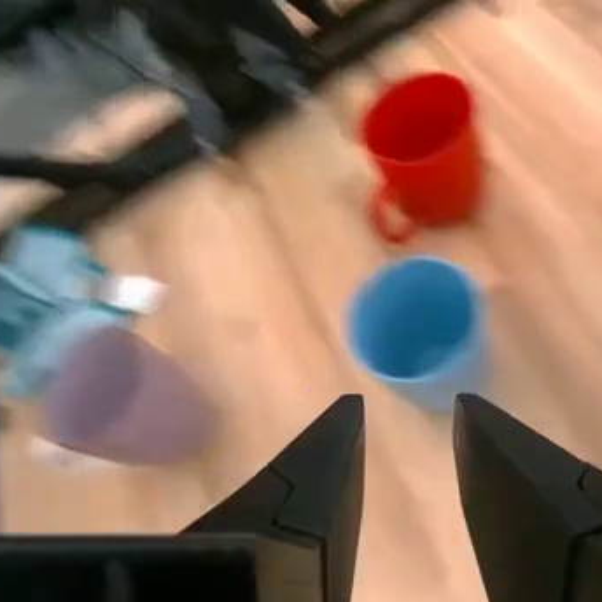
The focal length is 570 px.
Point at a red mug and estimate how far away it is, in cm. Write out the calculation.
Pixel: (420, 133)
Edge pixels: (416, 76), (429, 225)
Size in pixels = √((429 - 416)² + (225 - 76)²) = 150 px
True size ≈ 11.0 cm
Distance from the camera = focal length · true size / size in pixels = 570 · 11.0 / 150 = 41.8 cm
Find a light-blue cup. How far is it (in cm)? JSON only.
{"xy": [415, 321], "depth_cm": 38.1}
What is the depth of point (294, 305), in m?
0.48
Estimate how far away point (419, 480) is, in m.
0.38
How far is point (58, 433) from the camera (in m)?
0.37
